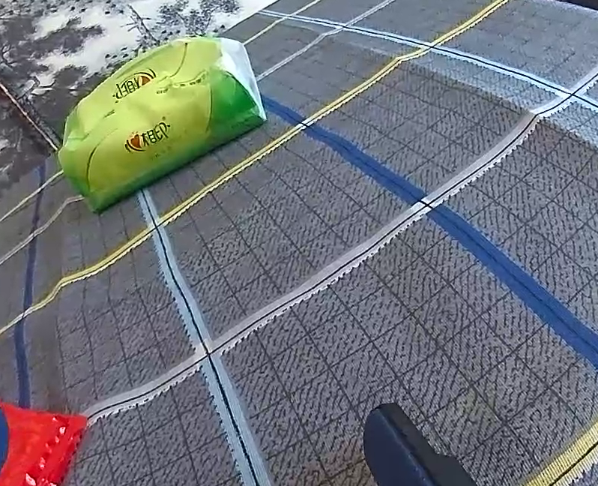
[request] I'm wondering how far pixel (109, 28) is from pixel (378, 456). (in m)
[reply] ~0.651 m
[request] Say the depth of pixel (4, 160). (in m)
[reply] ~0.568 m
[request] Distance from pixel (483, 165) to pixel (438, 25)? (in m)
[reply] ~0.161 m
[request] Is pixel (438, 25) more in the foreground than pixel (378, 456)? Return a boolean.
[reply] false
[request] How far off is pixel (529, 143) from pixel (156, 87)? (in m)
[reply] ~0.223 m
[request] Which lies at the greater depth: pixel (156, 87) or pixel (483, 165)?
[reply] pixel (156, 87)
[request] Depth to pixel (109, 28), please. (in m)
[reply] ~0.567 m
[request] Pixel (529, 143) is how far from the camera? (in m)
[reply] ~0.179 m
